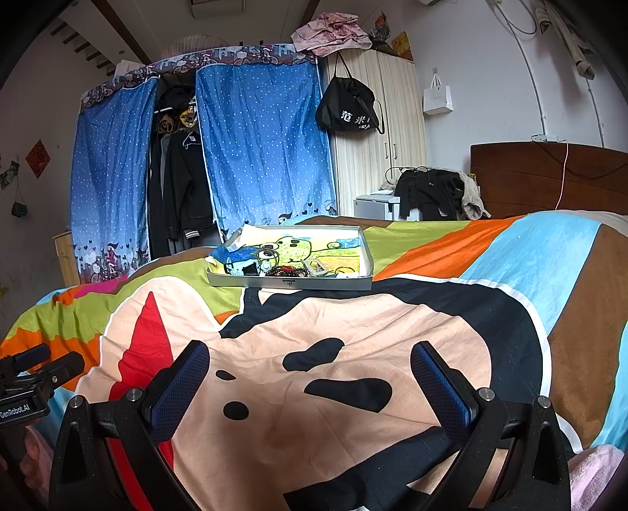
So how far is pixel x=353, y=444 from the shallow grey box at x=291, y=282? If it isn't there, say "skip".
about 33.1 centimeters
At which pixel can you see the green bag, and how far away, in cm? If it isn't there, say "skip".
skip
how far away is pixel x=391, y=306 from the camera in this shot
about 40.0 centimeters
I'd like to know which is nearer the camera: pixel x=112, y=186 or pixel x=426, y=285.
pixel x=426, y=285
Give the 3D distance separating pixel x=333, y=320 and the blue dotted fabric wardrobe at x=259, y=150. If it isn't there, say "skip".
about 108.1 centimeters
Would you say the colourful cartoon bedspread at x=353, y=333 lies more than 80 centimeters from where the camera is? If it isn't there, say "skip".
nope
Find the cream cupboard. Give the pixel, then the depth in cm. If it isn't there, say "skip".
x=393, y=130, 126.5 centimeters
